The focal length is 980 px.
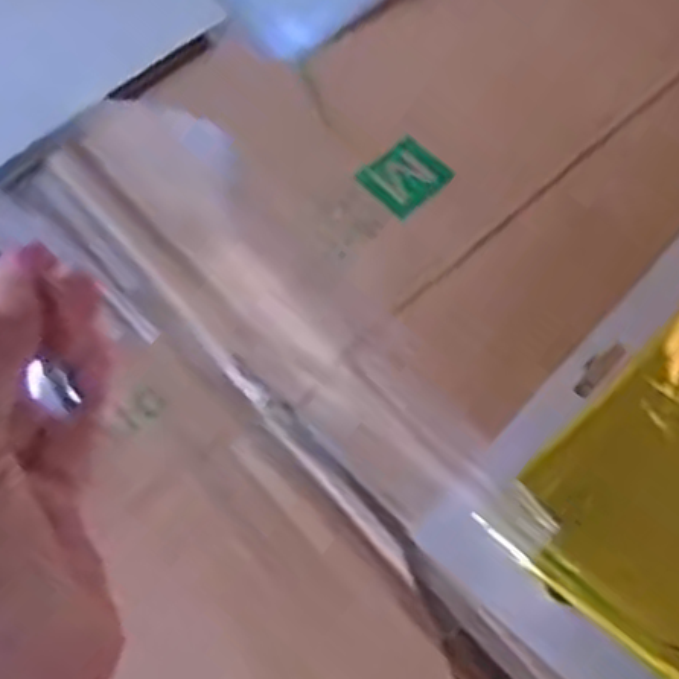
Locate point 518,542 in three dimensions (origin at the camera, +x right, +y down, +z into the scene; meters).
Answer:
(0.063, 0.071, 0.345)

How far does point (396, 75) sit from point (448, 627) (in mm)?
248

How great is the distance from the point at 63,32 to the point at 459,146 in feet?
0.776

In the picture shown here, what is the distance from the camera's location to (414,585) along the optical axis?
0.356 meters

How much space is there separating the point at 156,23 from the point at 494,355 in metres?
0.264

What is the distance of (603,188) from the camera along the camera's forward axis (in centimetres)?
41.5

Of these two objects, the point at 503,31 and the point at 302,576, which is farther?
the point at 503,31

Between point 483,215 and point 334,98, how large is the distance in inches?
3.70

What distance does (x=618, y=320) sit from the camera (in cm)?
38.6

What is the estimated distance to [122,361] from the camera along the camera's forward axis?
0.416 meters

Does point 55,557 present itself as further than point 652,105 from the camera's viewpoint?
No

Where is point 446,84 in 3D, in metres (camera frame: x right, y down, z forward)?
(0.050, -0.118, 0.447)

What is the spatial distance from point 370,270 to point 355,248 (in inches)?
0.51

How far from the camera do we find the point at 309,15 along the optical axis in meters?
0.481

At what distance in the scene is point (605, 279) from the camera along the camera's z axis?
398 mm

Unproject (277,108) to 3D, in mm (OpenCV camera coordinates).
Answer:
(-28, -106, 451)

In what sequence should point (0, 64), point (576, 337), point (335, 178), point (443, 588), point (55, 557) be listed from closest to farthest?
1. point (55, 557)
2. point (443, 588)
3. point (576, 337)
4. point (335, 178)
5. point (0, 64)

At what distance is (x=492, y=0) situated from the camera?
18.08 inches

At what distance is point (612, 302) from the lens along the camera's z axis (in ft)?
1.289

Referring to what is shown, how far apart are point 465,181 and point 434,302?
6.2 centimetres

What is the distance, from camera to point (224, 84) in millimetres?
454

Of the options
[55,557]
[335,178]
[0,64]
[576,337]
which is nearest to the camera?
[55,557]
